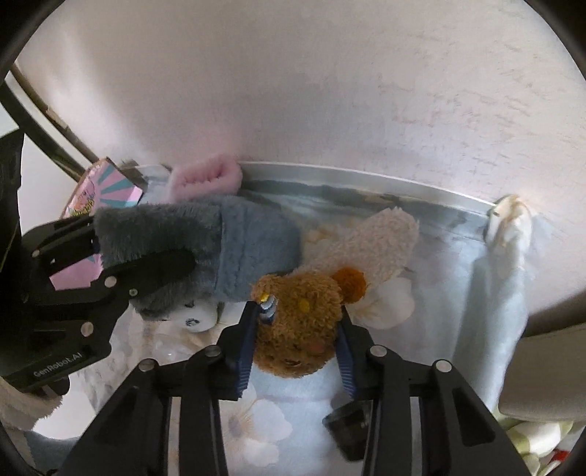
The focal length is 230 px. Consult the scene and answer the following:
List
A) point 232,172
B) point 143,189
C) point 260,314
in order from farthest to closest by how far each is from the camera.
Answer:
1. point 143,189
2. point 232,172
3. point 260,314

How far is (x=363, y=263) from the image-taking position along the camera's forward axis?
130mm

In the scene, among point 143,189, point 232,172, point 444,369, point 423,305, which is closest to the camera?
point 444,369

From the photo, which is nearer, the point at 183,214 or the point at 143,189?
the point at 183,214

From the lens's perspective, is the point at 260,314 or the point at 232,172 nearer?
the point at 260,314

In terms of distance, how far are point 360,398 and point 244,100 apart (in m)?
0.221

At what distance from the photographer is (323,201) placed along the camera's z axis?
0.640 ft

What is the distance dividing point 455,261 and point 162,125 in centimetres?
34.8

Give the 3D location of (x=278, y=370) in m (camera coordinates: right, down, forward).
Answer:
(-0.009, 0.061, 0.098)

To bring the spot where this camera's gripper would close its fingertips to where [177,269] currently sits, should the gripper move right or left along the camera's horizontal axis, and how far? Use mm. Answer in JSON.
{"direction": "left", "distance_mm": 62}

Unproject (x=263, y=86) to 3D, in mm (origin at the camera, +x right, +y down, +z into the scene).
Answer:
(-26, -130, 147)

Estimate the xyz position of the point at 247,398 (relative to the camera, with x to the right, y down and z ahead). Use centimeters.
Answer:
(-3.8, 11.9, 14.2)

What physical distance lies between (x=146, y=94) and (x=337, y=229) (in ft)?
0.878

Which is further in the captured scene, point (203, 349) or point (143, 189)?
point (143, 189)

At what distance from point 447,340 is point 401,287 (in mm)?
52

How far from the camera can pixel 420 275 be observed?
0.143 m

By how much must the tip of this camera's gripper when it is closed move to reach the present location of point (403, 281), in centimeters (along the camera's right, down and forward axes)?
(7.6, -1.1, 1.7)

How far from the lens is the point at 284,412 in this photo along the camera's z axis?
0.426ft

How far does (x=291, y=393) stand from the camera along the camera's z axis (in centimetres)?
13.6

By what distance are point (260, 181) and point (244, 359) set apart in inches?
7.20

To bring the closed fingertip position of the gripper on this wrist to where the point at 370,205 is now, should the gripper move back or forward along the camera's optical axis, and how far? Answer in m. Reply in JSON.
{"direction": "forward", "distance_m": 0.049}

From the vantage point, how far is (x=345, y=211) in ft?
0.605

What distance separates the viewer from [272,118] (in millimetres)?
176

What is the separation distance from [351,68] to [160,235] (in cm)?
15.7

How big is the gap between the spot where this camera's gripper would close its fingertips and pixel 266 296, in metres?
0.032

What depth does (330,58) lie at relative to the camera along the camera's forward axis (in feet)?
0.358

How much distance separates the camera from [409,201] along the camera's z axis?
0.165 meters
